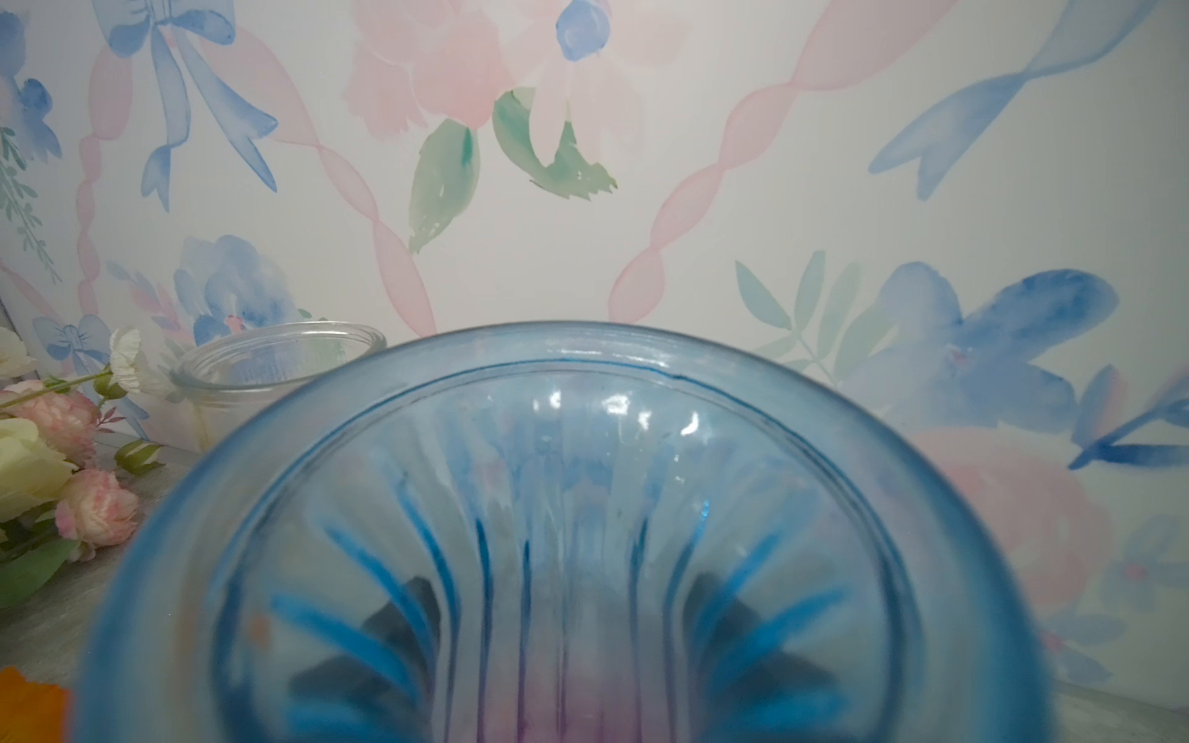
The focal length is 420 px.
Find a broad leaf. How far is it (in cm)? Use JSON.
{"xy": [448, 166], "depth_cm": 28.0}
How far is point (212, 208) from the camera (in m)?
0.354
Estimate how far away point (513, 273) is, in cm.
29.2
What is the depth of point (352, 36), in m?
0.271
